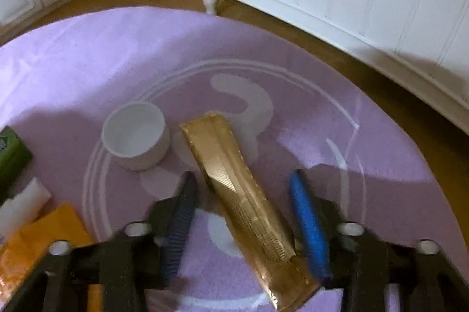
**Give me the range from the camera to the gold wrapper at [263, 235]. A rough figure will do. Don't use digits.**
Ten centimetres

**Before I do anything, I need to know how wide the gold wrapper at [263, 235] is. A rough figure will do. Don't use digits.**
Two centimetres

